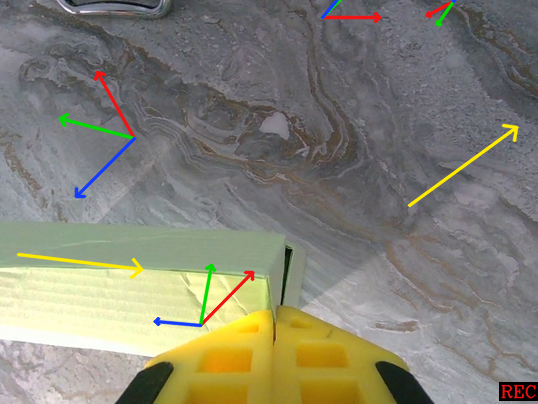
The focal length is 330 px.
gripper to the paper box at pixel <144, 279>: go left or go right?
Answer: Left
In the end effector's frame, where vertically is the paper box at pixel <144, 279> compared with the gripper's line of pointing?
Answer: Up 0.5in
